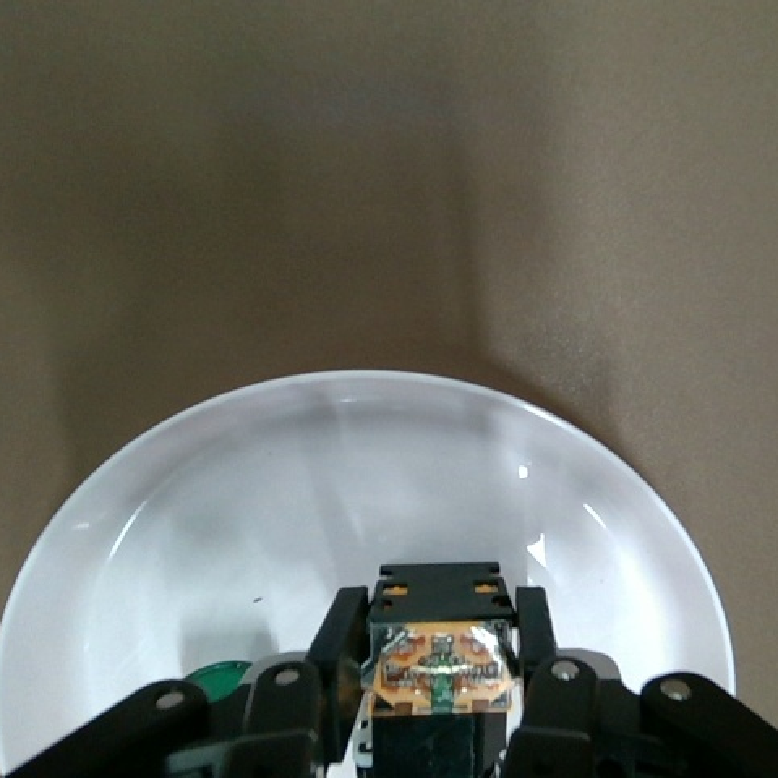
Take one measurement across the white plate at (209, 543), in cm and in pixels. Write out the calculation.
Physical size ≈ 15.8 cm
Edges: (13, 589), (671, 515)
Size in pixels = √((671 - 13)² + (589 - 515)²) = 662 px
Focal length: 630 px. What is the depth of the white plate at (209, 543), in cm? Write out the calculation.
Distance = focal length · physical size / size in pixels = 630 · 15.8 / 662 = 15.0 cm
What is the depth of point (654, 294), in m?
0.158
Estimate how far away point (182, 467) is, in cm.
15.1
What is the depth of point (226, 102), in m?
0.144
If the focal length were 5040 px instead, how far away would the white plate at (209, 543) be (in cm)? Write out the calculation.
Distance = focal length · physical size / size in pixels = 5040 · 15.8 / 662 = 120.3 cm
